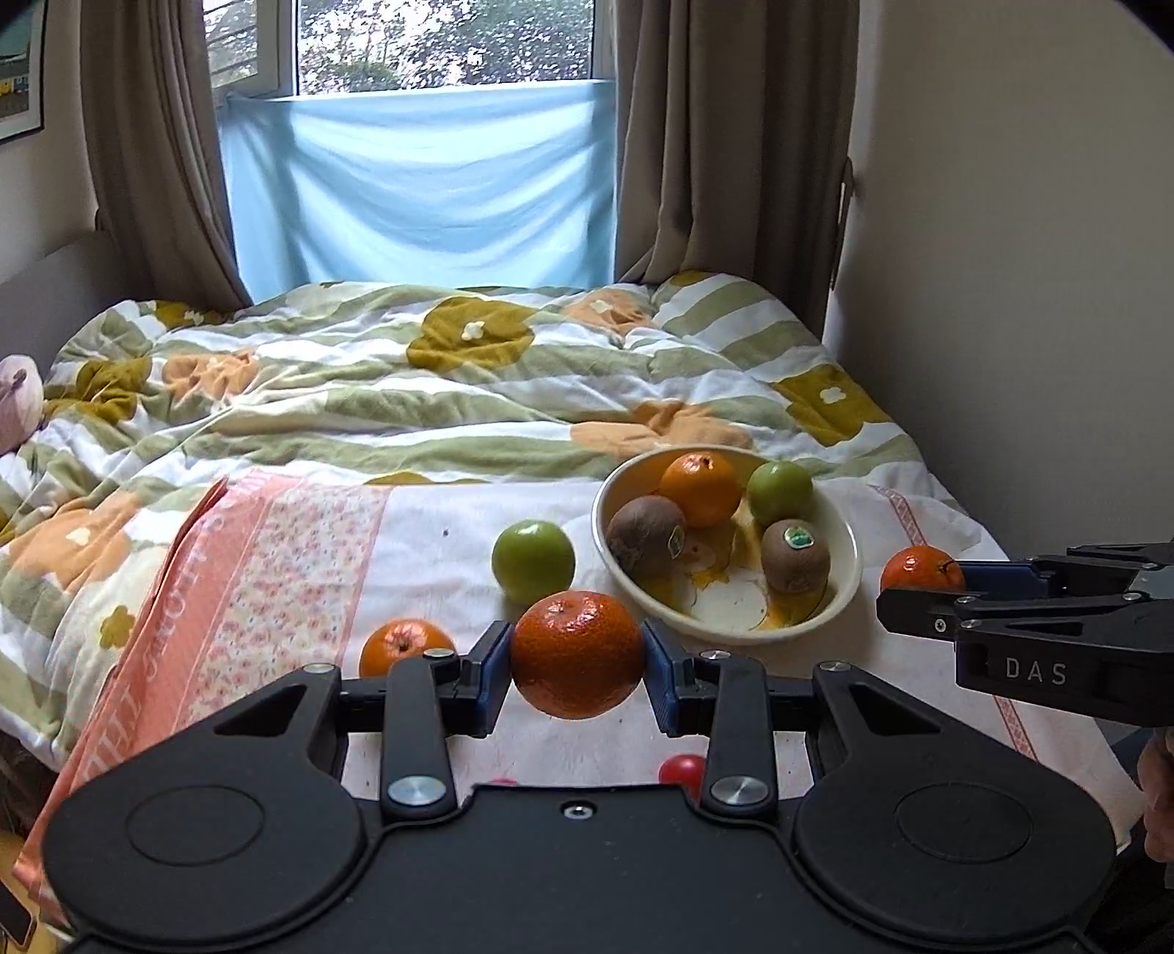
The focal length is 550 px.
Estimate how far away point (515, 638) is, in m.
0.137
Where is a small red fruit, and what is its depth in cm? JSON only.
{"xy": [919, 568], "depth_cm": 19.0}
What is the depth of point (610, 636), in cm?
13.2
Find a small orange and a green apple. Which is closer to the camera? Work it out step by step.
Small orange: at (577, 647), depth ≈ 13.0 cm
Green apple: at (532, 551), depth ≈ 34.8 cm
Comparison: 13.0 < 34.8
Closer: small orange
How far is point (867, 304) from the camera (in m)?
1.200
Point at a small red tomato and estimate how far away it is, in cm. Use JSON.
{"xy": [682, 770], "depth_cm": 25.5}
